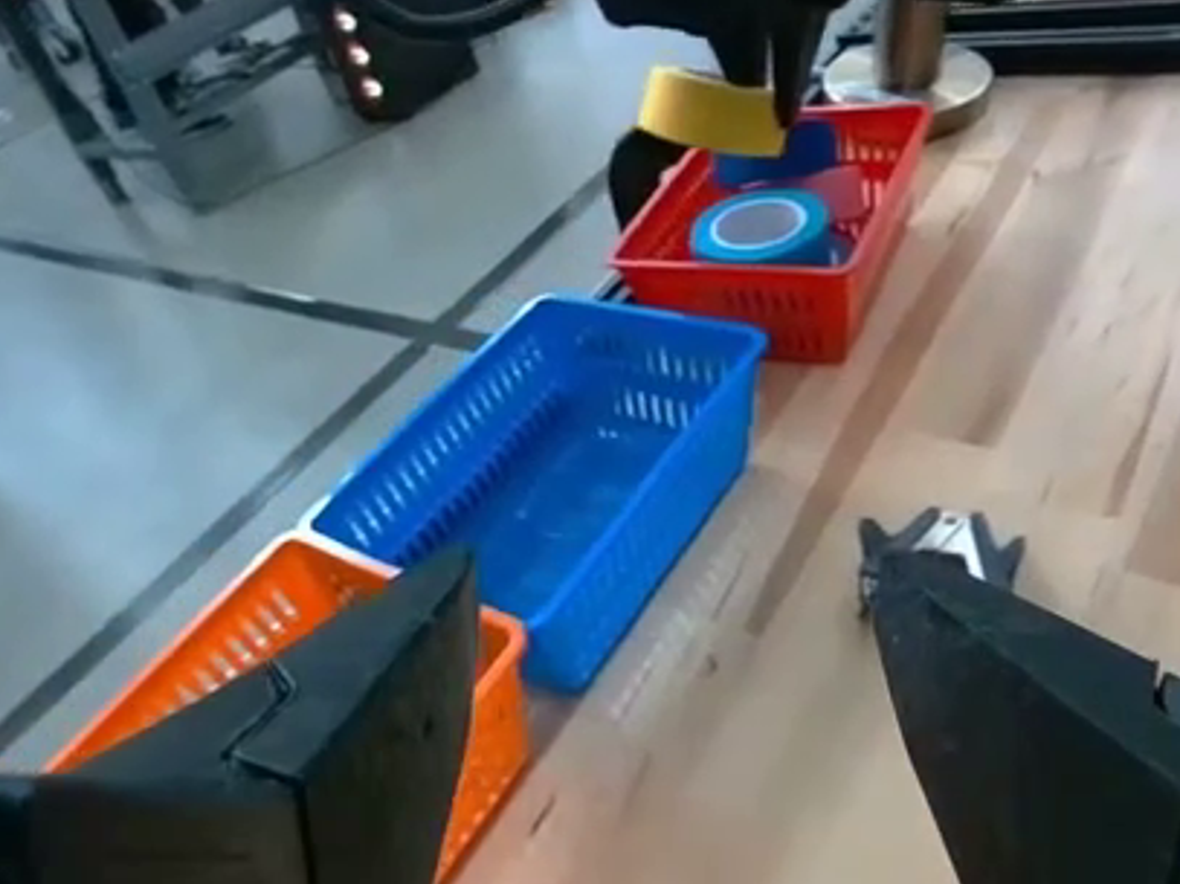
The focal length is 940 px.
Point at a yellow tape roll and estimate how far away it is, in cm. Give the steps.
Location: (703, 114)
Opposite edges: (707, 150), (722, 82)
Size in pixels = √((722 - 707)² + (150 - 82)²) = 70 px
Real size ≈ 2.7 cm
Distance from the camera = focal length · real size / size in pixels = 940 · 2.7 / 70 = 36.3 cm
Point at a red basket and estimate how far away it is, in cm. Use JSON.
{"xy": [801, 302], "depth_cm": 39.1}
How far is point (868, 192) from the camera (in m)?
0.469
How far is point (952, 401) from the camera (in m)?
0.378
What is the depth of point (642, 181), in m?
0.553
